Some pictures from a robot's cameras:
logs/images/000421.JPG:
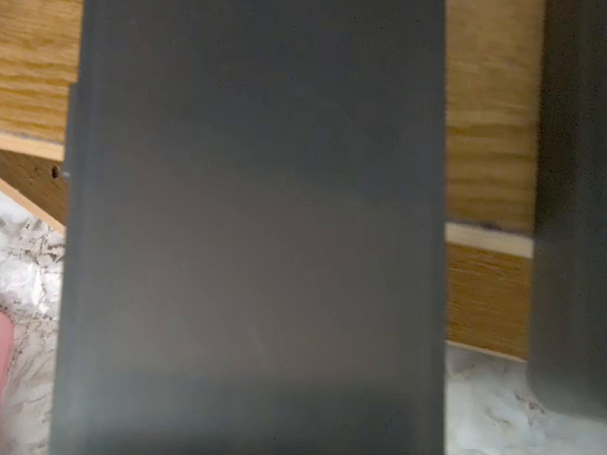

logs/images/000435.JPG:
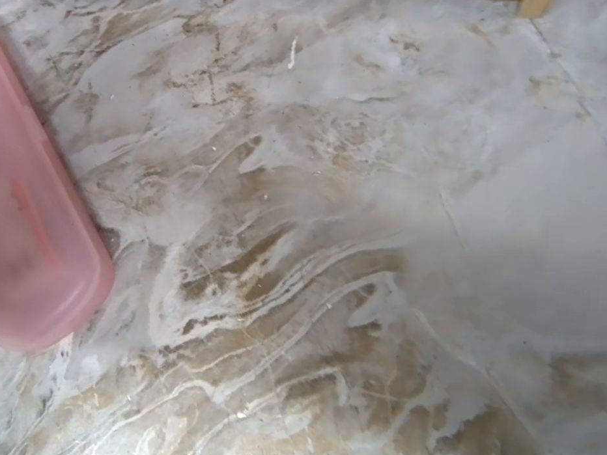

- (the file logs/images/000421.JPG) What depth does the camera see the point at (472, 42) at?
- 12.6 cm
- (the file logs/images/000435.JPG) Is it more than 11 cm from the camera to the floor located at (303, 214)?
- Yes
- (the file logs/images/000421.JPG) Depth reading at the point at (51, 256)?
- 28.0 cm
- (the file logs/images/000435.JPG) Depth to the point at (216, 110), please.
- 24.7 cm
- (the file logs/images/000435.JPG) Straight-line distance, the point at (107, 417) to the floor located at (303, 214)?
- 14.3 cm
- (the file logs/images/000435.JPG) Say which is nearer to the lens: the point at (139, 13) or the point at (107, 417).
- The point at (107, 417)
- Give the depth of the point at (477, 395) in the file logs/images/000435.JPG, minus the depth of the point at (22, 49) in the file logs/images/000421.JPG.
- 7.4 cm
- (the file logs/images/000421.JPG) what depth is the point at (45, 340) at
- 26.1 cm
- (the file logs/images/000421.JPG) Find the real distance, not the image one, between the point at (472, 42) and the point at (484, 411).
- 20.1 cm
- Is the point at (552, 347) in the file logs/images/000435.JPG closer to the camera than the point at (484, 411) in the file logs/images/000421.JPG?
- Yes
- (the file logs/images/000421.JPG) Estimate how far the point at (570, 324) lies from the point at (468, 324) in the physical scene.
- 17.6 cm
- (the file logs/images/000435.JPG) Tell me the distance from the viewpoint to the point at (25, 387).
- 22.1 cm
